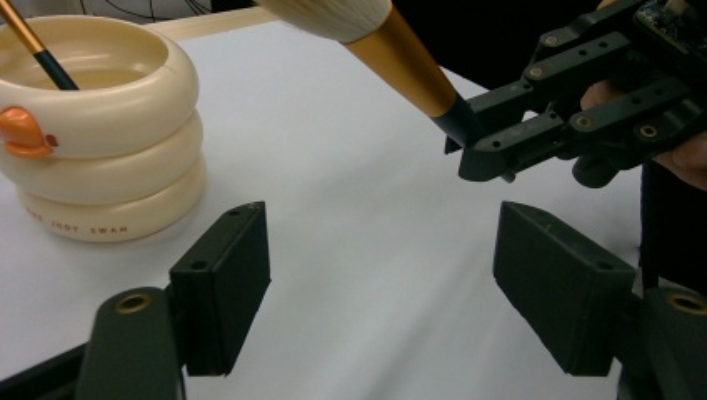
<question>How much extra distance from the camera does pixel (320, 180) have compared with pixel (459, 112)?
1: 173 mm 2: 66 mm 3: 107 mm 4: 41 mm</question>
<answer>1: 173 mm</answer>
<question>If you measured from the camera, would pixel (412, 129) or the bare white table @ (350, 207) be closer?
1: pixel (412, 129) 2: the bare white table @ (350, 207)</question>
<answer>2: the bare white table @ (350, 207)</answer>
<question>Of pixel (92, 127) and pixel (77, 237), which is a longer way from the camera?
1: pixel (77, 237) 2: pixel (92, 127)</question>
<answer>1: pixel (77, 237)</answer>
